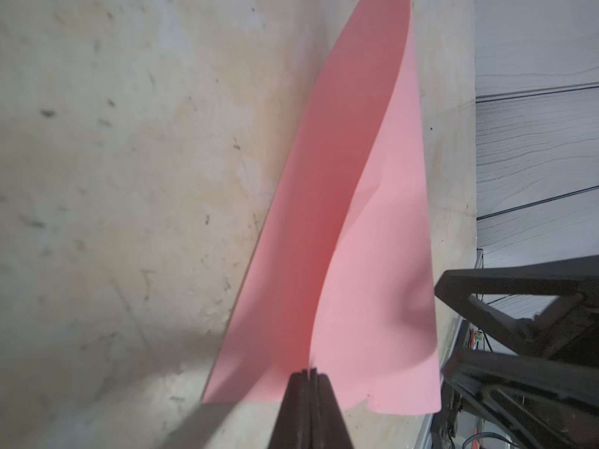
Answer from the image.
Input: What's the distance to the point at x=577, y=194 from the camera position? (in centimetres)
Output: 44.1 centimetres
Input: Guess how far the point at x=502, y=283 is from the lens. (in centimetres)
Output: 11.3 centimetres
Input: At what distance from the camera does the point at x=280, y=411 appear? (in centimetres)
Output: 7.0 centimetres
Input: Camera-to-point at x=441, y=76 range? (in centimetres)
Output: 28.0 centimetres
